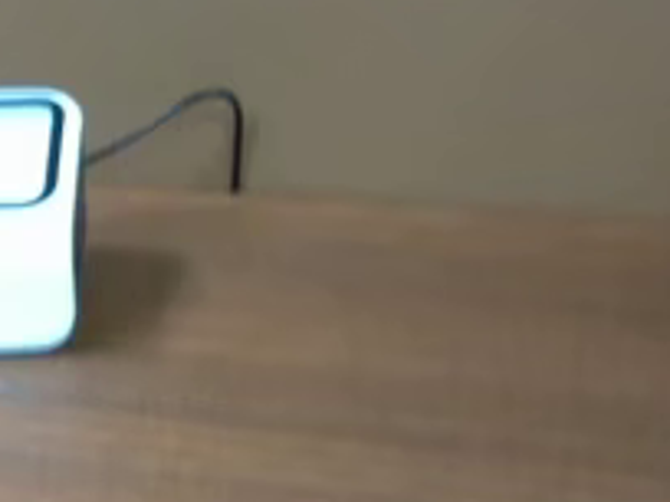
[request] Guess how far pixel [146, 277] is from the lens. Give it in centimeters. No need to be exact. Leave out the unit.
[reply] 54
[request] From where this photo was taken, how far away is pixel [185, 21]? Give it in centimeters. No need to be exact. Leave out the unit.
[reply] 60
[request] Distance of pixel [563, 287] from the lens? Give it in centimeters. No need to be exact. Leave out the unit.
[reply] 54
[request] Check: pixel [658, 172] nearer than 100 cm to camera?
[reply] yes
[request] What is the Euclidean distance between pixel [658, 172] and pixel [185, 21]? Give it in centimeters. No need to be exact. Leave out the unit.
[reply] 28
